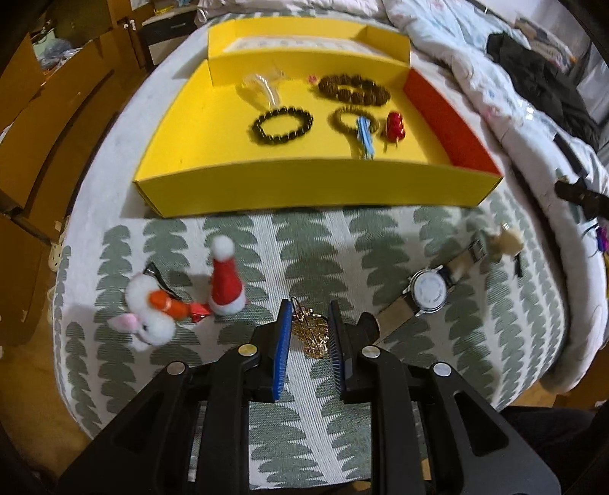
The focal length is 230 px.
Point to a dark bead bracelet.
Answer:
[282,124]

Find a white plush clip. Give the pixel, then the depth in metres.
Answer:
[150,308], 0.135 metres

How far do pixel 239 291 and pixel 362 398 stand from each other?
114 millimetres

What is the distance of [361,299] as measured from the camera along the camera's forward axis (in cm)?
18.5

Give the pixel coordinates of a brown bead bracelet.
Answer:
(354, 90)

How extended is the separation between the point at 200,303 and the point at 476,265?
0.857 ft

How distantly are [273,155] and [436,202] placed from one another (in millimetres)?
165

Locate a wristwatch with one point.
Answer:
[429,291]

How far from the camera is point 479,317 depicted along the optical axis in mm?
179

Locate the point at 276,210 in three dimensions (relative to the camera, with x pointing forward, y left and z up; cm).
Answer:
(20.8, 2.6, 3.3)

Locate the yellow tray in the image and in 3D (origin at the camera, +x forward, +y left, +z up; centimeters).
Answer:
(305, 187), at (17.5, 0.1, 4.6)

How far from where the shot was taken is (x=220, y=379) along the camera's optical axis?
0.211 ft

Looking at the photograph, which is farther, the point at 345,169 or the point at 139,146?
the point at 139,146

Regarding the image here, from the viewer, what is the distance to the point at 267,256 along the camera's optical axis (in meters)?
0.193

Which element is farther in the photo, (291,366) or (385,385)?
(291,366)

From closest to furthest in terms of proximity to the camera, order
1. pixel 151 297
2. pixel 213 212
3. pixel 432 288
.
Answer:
pixel 151 297, pixel 432 288, pixel 213 212

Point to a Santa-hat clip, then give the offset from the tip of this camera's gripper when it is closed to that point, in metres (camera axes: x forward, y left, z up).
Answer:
(225, 282), offset (0.014, 0.051, 0.013)

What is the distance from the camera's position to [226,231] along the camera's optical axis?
197 mm

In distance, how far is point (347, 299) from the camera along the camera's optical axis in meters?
0.185

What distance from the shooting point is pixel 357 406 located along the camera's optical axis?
0.490 ft

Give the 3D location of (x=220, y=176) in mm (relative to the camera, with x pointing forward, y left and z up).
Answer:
(155, 60, 51)

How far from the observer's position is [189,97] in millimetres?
214

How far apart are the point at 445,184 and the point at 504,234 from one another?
10.3 centimetres
